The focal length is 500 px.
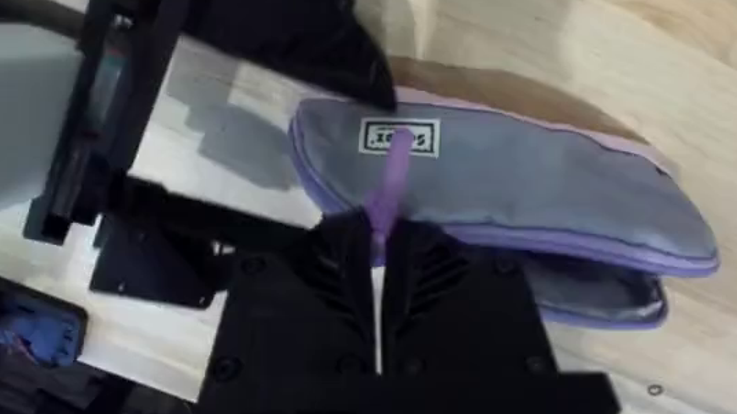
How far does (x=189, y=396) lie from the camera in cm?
47.6

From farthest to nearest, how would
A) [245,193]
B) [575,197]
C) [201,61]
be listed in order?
[245,193], [201,61], [575,197]

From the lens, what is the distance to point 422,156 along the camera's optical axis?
231 millimetres

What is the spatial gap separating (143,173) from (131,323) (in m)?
0.154

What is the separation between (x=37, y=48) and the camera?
0.137m

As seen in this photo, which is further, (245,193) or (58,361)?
(58,361)

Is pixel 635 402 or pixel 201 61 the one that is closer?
pixel 201 61

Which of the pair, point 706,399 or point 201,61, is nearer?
point 201,61

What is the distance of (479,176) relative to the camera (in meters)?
0.228

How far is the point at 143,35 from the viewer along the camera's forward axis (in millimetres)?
154

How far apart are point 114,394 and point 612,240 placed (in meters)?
1.910

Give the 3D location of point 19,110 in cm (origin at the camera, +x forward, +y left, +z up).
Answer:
(13.7, 9.5, 2.6)

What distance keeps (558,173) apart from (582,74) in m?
0.079

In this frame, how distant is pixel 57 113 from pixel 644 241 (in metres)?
0.227

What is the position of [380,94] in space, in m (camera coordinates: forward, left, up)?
(0.220, -0.005, 0.050)

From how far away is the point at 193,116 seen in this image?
0.318 meters

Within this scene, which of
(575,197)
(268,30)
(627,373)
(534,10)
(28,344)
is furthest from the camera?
(28,344)

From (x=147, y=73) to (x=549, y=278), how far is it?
0.214 metres

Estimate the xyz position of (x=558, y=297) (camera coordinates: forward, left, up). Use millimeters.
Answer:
(263, -99, -47)

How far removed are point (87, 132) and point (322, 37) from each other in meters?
0.085

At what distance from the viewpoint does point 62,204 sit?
17.4 centimetres

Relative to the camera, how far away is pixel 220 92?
12.11 inches

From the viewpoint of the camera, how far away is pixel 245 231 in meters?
0.212
